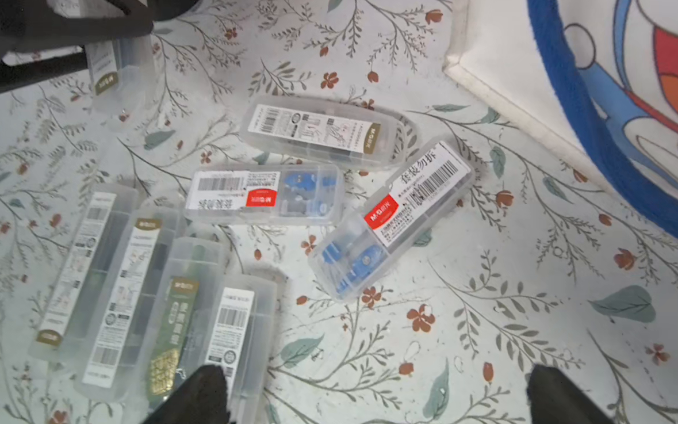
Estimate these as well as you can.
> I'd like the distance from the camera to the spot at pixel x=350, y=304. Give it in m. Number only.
0.275
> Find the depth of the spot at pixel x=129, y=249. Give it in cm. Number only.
32.4
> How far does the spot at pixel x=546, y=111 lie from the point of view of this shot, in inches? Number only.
9.5
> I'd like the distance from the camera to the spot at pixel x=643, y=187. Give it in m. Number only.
0.165
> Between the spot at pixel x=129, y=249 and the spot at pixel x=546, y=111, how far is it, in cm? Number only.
32.4
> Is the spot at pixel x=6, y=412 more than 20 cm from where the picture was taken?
yes
